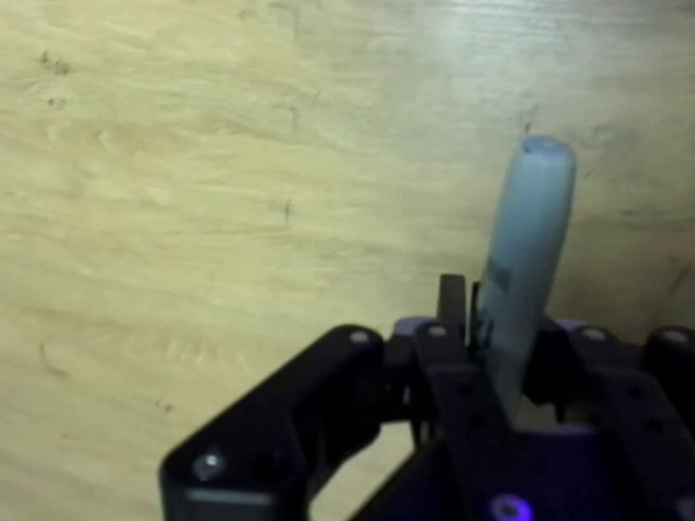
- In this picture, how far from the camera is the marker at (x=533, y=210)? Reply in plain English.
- The marker at (x=533, y=210) sits 11.0 cm from the camera.
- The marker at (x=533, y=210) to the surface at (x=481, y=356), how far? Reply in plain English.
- A straight line from the marker at (x=533, y=210) to the surface at (x=481, y=356) would be 3.9 cm long.
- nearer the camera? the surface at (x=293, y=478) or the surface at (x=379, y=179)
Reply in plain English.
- The surface at (x=293, y=478) and the surface at (x=379, y=179) differ in depth, and the closer of them is the surface at (x=293, y=478).
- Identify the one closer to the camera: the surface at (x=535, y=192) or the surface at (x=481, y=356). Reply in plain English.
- Looking at the surface at (x=535, y=192) and the surface at (x=481, y=356), what sits nearer the lens is the surface at (x=535, y=192).
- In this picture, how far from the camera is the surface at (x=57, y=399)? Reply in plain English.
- Looking through the camera, the surface at (x=57, y=399) is about 48.6 cm away.
